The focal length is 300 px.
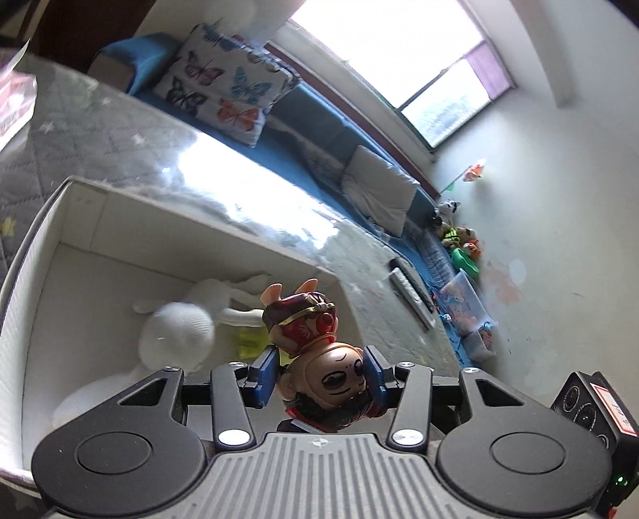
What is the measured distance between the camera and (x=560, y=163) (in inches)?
68.68

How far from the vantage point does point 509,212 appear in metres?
2.066

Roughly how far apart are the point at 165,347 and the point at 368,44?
2.822 metres

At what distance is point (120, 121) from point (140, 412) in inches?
16.80

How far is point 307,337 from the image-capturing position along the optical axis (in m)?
0.154

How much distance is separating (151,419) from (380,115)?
2.863 metres

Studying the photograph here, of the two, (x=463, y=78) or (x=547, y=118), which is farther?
(x=463, y=78)

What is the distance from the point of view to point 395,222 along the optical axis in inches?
81.45

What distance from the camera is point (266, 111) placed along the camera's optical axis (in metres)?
1.380

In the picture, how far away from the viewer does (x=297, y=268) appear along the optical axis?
0.294 metres

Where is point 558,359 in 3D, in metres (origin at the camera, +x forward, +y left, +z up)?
(1.463, -1.583, -0.533)

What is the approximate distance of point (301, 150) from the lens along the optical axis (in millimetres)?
1760

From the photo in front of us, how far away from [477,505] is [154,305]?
0.245 meters

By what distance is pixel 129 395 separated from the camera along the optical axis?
0.224 ft

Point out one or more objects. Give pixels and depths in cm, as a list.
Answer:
- open white box (76, 224): 16.6 cm
- white plush (178, 335): 17.3 cm

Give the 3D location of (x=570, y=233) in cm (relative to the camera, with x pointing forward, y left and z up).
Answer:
(161.4, -184.7, 34.3)

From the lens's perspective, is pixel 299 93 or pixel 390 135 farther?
pixel 390 135
